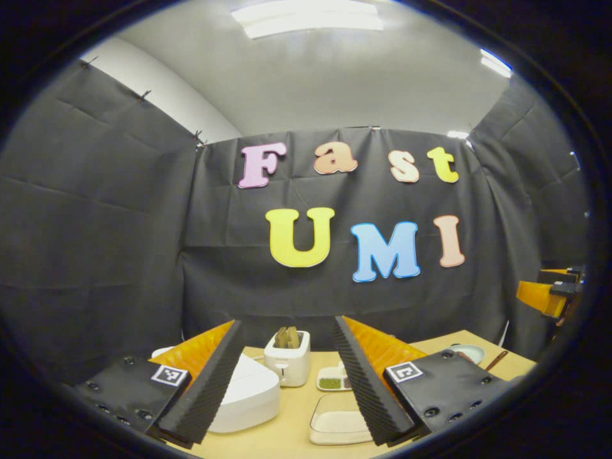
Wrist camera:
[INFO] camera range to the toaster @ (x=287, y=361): 42.1cm
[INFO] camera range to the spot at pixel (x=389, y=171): 89.1cm
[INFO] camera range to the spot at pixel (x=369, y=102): 196.2cm
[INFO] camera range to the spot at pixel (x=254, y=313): 81.4cm
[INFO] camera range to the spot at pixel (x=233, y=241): 89.3cm
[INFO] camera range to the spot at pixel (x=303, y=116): 240.6cm
